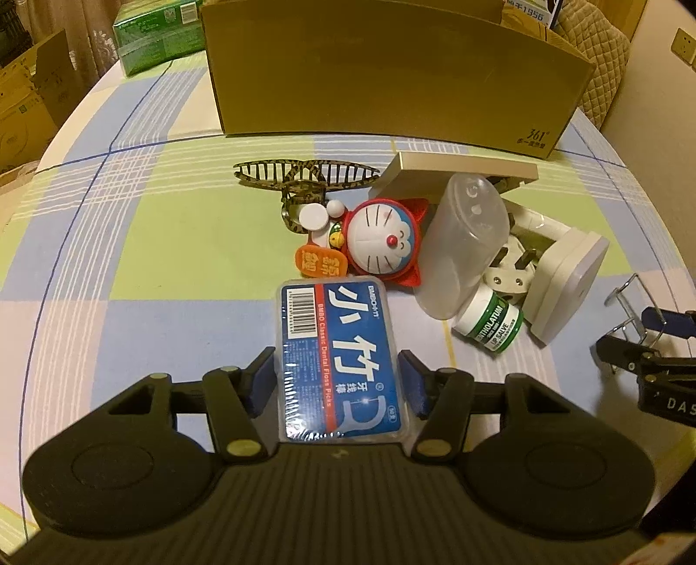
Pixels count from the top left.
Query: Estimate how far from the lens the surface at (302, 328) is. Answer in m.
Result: 0.139 m.
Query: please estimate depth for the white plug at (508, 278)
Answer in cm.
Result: 18.2 cm.
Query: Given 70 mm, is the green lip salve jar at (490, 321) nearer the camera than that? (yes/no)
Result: No.
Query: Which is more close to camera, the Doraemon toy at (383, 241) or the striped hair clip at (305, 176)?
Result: The Doraemon toy.
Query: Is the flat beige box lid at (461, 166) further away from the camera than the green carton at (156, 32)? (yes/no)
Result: No.
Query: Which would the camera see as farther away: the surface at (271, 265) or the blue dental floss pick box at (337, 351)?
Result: The surface at (271, 265).
